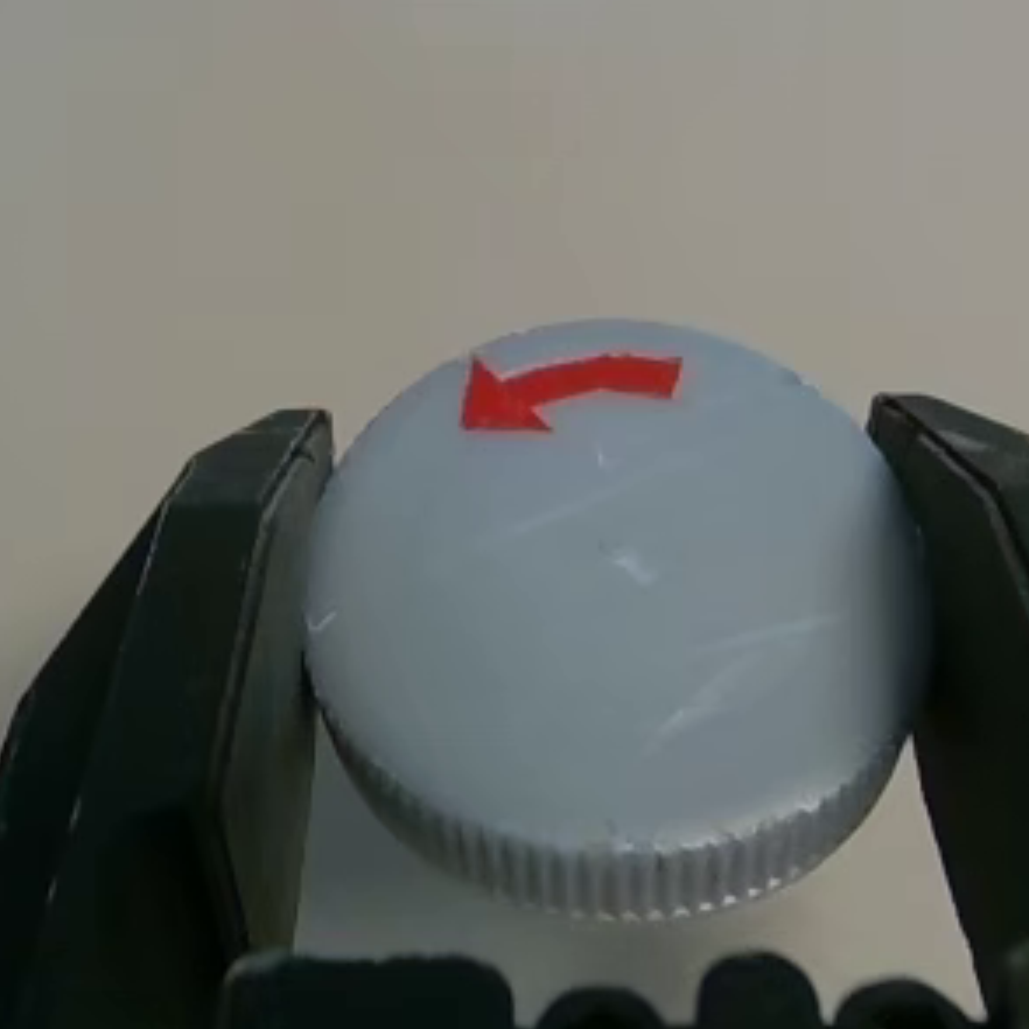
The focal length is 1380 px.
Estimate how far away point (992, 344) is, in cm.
18.9
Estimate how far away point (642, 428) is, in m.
0.111
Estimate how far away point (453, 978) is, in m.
0.063
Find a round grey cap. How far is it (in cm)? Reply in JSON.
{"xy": [621, 635], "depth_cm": 10.0}
